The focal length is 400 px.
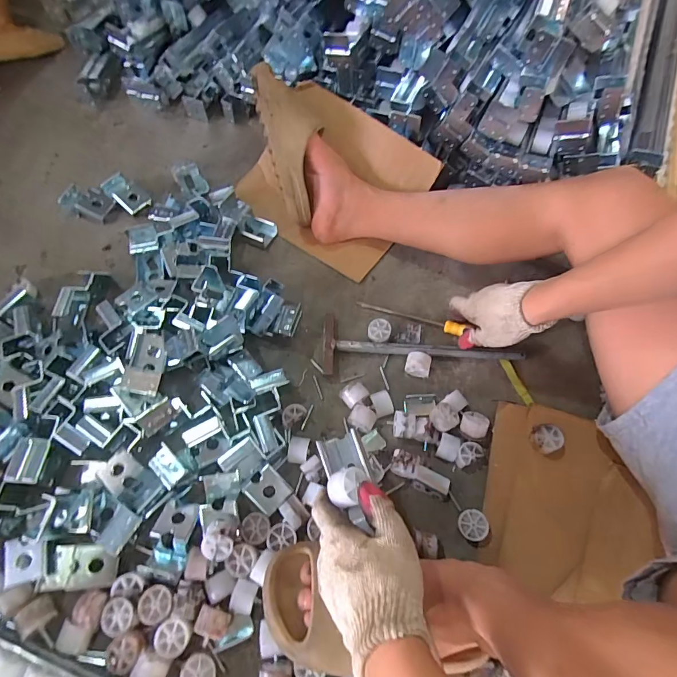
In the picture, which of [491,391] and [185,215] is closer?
[491,391]

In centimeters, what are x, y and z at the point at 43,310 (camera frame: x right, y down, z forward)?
(-47.0, -4.4, 63.5)

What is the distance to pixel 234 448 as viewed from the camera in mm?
501

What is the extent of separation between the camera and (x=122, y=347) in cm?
56.3

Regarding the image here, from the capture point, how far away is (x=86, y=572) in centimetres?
44.9

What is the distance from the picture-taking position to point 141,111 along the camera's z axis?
2.760ft

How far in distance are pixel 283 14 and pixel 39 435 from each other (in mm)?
787

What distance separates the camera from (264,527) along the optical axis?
0.48m

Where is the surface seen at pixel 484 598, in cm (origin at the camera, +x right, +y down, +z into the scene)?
(12.7, 22.6, 34.6)

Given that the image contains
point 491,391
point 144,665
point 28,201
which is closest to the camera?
point 144,665

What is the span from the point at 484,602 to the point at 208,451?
0.35m

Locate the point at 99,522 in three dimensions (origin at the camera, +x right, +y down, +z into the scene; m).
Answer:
(-0.297, 0.228, 0.495)

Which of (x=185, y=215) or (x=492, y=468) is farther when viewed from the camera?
(x=185, y=215)

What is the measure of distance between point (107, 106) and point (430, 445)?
0.95 meters

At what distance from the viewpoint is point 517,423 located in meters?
0.56

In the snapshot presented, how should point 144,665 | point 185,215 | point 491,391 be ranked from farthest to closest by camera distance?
1. point 185,215
2. point 491,391
3. point 144,665

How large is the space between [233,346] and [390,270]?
0.29m

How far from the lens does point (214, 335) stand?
56.8 centimetres

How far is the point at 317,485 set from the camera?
0.50 meters

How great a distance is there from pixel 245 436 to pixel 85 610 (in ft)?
0.79

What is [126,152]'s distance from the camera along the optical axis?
0.81 m

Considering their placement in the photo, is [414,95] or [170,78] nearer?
[414,95]

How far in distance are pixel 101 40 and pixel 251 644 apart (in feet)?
3.83
